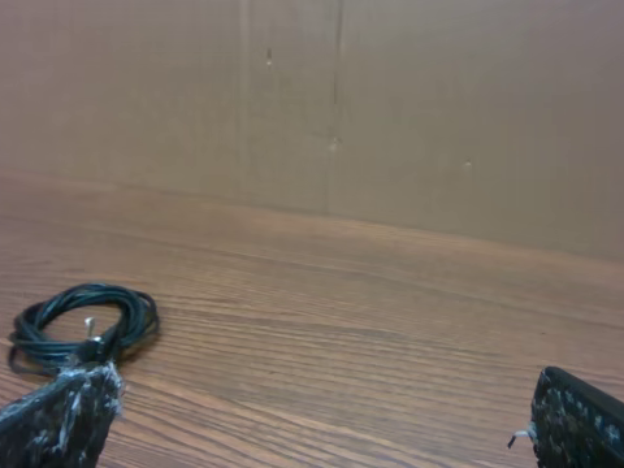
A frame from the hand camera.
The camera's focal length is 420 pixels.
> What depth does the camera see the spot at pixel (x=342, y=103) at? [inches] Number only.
23.1
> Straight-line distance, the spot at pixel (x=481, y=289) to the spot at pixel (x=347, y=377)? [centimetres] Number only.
22.0
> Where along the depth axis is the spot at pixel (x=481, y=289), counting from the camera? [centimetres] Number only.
48.2
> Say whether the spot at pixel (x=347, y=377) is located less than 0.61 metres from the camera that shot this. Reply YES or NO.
YES
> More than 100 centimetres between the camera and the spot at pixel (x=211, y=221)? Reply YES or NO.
NO
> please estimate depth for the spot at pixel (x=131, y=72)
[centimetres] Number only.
66.0
